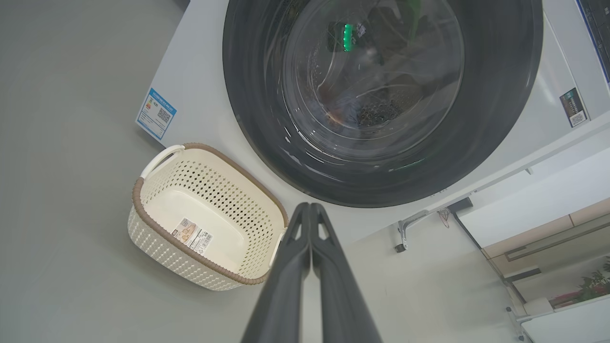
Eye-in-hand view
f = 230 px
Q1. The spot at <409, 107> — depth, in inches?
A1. Somewhere near 16.6 inches.

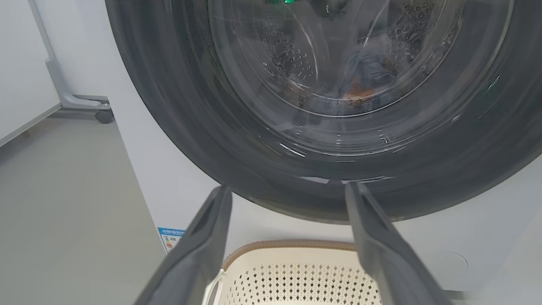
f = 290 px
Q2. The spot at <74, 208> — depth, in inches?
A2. Somewhere near 28.2 inches.

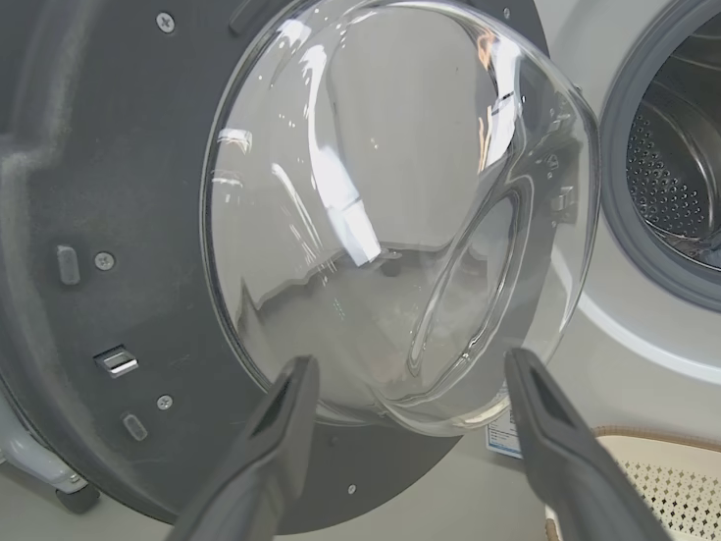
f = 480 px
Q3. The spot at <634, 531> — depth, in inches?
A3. Somewhere near 2.2 inches.

